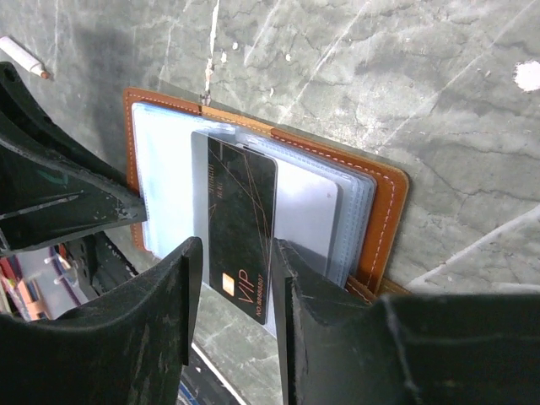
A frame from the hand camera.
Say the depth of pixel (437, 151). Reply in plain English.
Its depth is about 111 mm.
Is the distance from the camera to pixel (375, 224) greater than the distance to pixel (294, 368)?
yes
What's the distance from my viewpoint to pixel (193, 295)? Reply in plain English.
Roughly 125 mm from the viewpoint.
